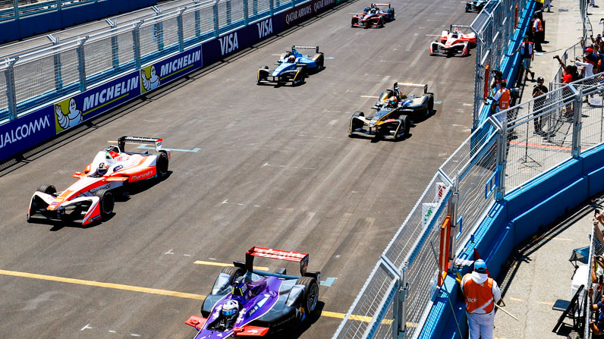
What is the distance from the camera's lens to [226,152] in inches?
739

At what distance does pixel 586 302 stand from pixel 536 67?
19567 mm

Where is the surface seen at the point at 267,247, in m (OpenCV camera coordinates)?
(-0.57, 1.29, 13.77)

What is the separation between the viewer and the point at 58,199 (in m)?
15.0

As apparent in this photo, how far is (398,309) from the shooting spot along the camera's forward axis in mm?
8050

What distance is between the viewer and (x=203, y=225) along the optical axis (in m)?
14.7

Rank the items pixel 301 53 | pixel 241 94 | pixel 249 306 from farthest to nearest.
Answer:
pixel 301 53
pixel 241 94
pixel 249 306

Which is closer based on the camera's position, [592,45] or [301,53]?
[592,45]

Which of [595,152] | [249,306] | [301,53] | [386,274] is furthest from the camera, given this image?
[301,53]

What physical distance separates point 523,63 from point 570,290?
596 inches

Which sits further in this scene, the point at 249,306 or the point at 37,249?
the point at 37,249

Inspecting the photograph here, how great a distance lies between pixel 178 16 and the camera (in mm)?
25632

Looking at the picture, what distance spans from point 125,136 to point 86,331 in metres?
7.75

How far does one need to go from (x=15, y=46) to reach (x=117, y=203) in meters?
15.6

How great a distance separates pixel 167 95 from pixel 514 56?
10725 mm

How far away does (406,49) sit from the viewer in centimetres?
3086

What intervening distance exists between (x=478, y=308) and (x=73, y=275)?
20.7 ft

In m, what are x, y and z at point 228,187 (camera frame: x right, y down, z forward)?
(-1.48, 0.35, 16.55)

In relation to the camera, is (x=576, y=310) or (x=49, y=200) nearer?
(x=576, y=310)

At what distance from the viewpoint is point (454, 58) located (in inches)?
1151

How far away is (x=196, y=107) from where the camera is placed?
22859 mm

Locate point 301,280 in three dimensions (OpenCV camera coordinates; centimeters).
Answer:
(0, 153, 1152)

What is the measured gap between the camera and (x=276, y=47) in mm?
31582
